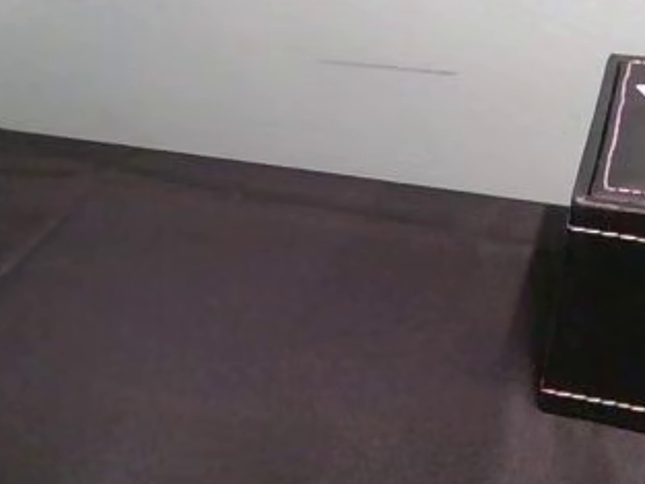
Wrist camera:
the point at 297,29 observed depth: 72 centimetres.
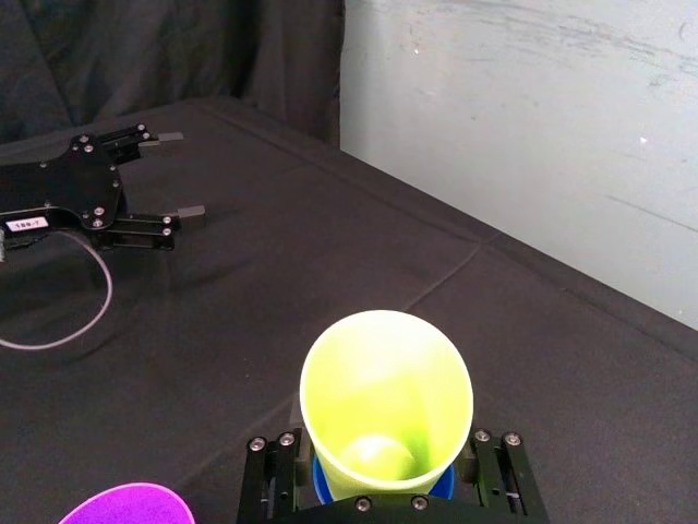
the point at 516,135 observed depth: 69 centimetres.
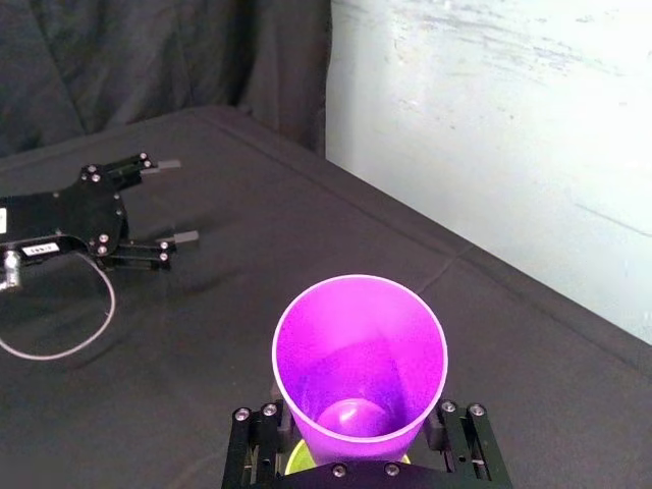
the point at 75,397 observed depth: 32 centimetres.
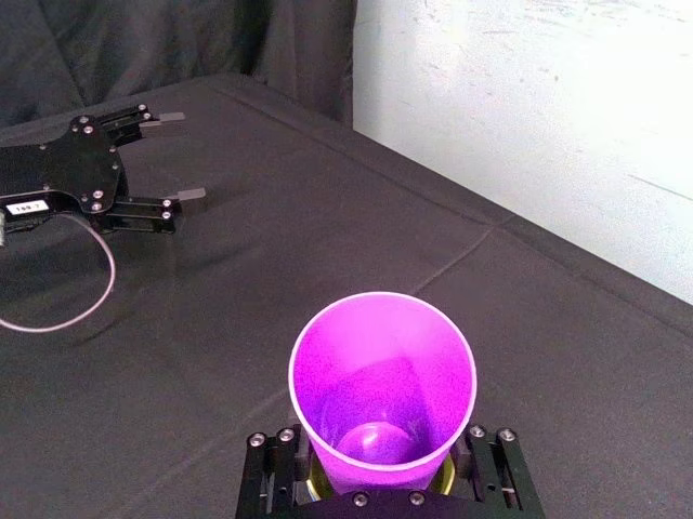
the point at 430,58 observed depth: 76 centimetres.
